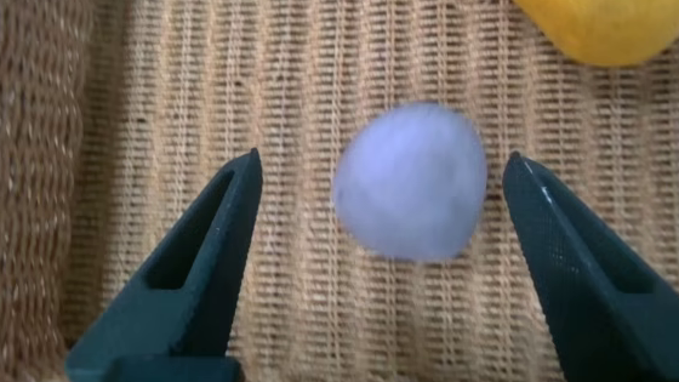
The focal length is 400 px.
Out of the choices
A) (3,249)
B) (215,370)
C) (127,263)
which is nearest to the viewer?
(215,370)

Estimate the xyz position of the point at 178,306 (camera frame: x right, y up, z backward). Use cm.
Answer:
(-3.0, -2.2, -7.5)

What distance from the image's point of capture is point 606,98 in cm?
19.4

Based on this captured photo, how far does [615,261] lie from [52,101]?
250 millimetres

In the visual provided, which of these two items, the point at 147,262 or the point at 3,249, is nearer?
the point at 147,262

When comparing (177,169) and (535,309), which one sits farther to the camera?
(177,169)

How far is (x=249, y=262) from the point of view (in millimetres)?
209

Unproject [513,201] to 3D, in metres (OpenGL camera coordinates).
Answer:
(0.054, -0.003, -0.120)

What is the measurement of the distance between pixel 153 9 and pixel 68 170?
0.104 meters

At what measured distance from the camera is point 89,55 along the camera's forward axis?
229 millimetres

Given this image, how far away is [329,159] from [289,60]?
0.198 ft

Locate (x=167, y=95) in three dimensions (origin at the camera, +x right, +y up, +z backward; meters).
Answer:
(-0.097, 0.054, -0.225)

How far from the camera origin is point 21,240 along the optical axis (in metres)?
0.191

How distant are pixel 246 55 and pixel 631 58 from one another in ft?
0.616

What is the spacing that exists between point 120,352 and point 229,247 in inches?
1.31

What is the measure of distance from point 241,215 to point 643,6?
0.542 ft

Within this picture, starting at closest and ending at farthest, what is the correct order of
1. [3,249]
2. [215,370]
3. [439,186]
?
[215,370] < [439,186] < [3,249]

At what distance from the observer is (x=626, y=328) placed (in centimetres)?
6.9

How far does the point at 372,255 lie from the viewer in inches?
7.96

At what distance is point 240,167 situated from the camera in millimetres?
112

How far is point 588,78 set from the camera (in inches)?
7.66

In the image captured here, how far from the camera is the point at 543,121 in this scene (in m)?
0.197

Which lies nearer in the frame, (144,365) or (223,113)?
(144,365)
